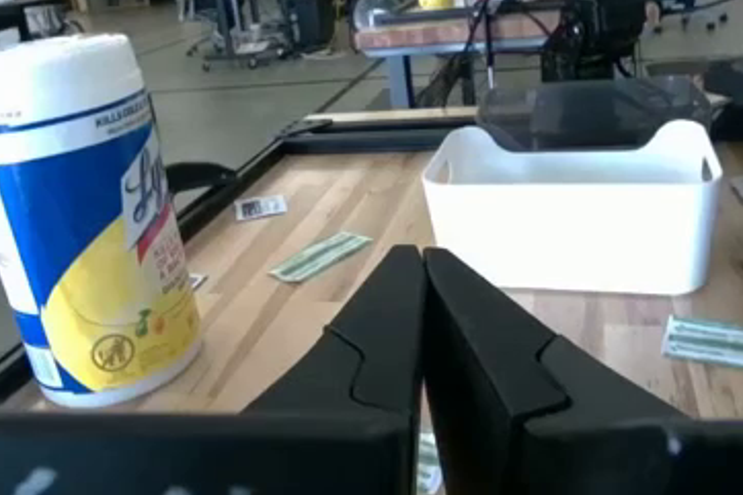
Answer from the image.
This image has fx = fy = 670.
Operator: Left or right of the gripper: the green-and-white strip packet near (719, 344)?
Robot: Right
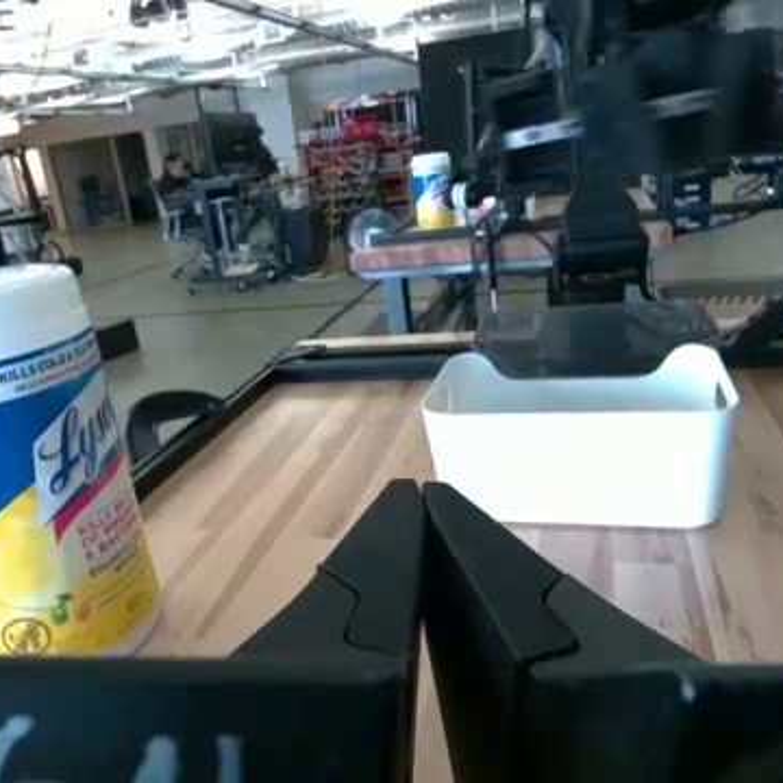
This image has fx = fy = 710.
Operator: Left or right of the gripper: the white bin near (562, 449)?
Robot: Right
